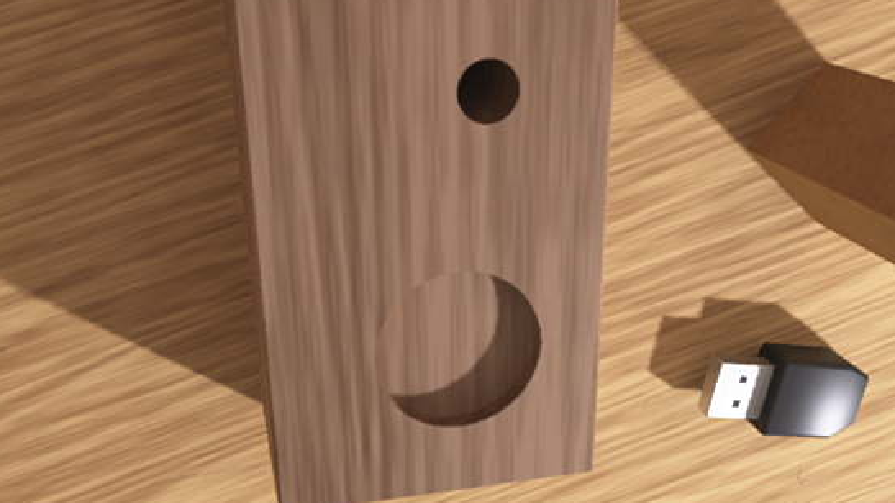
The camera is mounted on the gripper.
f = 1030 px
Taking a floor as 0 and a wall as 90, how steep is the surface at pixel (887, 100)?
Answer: about 90°
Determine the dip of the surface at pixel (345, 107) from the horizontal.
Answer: about 0°
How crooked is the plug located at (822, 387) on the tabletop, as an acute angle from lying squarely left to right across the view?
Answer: about 10°
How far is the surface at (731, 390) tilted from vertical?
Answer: about 90°
